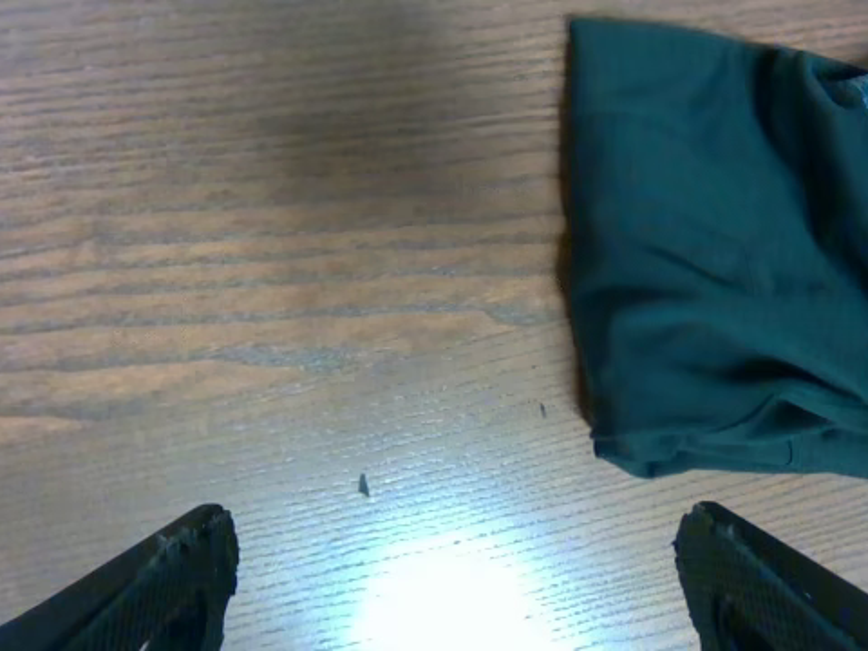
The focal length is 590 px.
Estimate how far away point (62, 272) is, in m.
0.23
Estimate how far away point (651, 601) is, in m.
0.26
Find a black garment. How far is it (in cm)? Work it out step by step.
Position in the image: (774, 360)
Edge pixels: (790, 471), (812, 54)
Size in pixels = sqrt((812 - 790)^2 + (471 - 54)^2) = 418 px
Real size ≈ 18.9 cm
Depth = focal length * real size / size in pixels = 590 * 18.9 / 418 = 26.7 cm
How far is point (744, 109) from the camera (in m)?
0.27
